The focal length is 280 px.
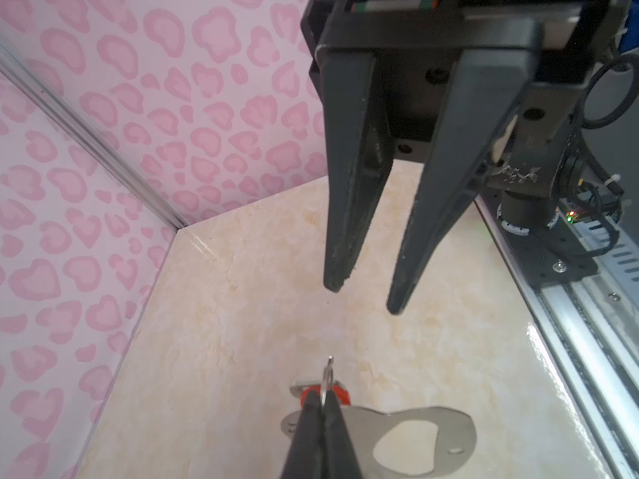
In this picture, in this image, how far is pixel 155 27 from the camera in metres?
0.528

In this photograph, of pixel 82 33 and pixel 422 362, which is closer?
pixel 422 362

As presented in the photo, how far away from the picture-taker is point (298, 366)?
41.6 centimetres

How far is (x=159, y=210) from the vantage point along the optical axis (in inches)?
30.72

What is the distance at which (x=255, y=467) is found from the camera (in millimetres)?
357

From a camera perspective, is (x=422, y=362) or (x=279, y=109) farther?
(x=279, y=109)

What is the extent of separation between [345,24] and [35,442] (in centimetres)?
69.2

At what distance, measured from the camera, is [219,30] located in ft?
1.751

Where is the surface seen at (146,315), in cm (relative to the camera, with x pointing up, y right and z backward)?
(-15.8, -38.4, -63.0)

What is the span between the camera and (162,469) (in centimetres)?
40.4

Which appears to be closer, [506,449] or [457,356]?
[506,449]

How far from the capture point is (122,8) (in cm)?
50.8

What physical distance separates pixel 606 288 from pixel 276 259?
1.576ft

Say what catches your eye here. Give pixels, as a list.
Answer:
- keyring (420, 443)

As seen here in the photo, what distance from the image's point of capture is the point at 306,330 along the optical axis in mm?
446

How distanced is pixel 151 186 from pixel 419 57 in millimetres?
826

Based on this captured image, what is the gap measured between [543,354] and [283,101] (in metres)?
0.601

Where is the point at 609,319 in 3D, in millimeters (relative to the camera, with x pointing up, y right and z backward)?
(-81, 313, -306)
